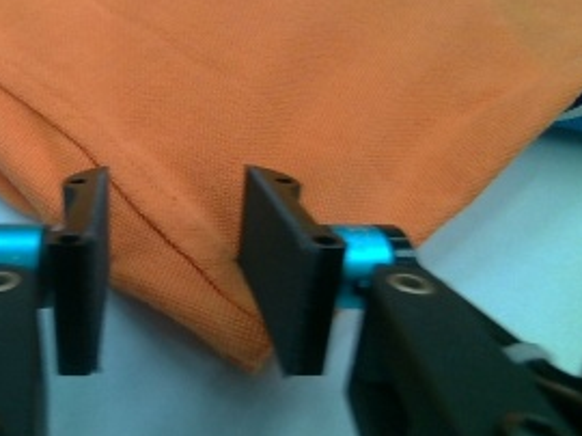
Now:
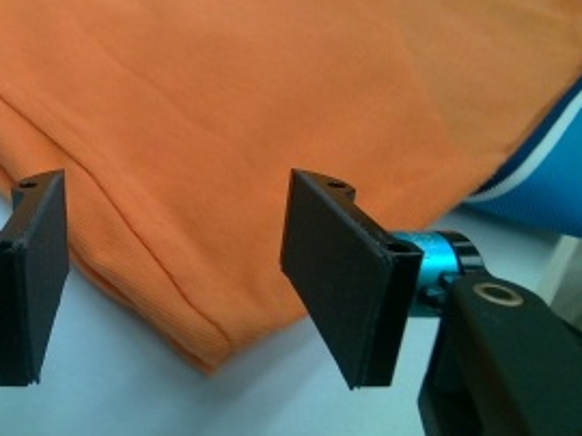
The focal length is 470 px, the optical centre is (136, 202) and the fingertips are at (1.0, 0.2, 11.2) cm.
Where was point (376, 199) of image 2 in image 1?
[438, 133]
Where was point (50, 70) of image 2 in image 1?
[25, 25]
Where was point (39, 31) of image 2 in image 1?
out of view
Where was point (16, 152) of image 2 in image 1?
out of view
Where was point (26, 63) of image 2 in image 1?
out of view
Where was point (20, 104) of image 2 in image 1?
out of view
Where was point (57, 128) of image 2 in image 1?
[37, 94]
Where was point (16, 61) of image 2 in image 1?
out of view
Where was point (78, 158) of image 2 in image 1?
[66, 128]
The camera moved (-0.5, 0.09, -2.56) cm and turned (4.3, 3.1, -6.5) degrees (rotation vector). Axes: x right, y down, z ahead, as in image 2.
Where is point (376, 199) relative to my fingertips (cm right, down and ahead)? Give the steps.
In image 1: (438, 133)
Lens distortion: small
Corrected for the turn = (438, 133) rotated by (-4.3, -3.1, 6.5) degrees = (405, 202)
Disparity in x = 405 - 376 = 29 px
Pixels from centre = 405 - 136 = 269 px
Depth = (focal length * move right - pixels from centre * move ahead) / disparity = (470 * (-0.5) - 269 * (-2.56)) / 29 = (-235 - (-688.64)) / 29 = 453.64 / 29 = 15.6 cm
Right of the camera = (x - centre x) * depth / focal length = (376 - 136) * 15.6 / 470 = 8.0 cm
Down from the camera = (y - centre y) * depth / focal length = (199 - 202) * 15.6 / 470 = -0.1 cm
Offset = (right, down, depth) - fingertips = (8.0, -0.1, 15.6) - (1.0, 0.2, 11.2) = (7.0, -0.3, 4.4) cm
Between the fingers? no
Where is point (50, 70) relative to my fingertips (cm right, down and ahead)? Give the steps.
In image 1: (25, 25)
Lens distortion: small
Corrected for the turn = (25, 25) rotated by (-4.3, -3.1, 6.5) degrees = (20, 50)
Disparity in x = 20 - 50 = -30 px
Pixels from centre = 20 - 136 = -116 px
Depth = (focal length * move right - pixels from centre * move ahead) / disparity = (470 * (-0.5) - (-116) * (-2.56)) / (-30) = (-235 - 296.96) / (-30) = -531.96 / (-30) = 17.7 cm
Right of the camera = (x - centre x) * depth / focal length = (50 - 136) * 17.7 / 470 = -3.2 cm
Down from the camera = (y - centre y) * depth / focal length = (70 - 202) * 17.7 / 470 = -5.0 cm
Offset = (right, down, depth) - fingertips = (-3.2, -5.0, 17.7) - (1.0, 0.2, 11.2) = (-4.2, -5.2, 6.5) cm
Between the fingers? no
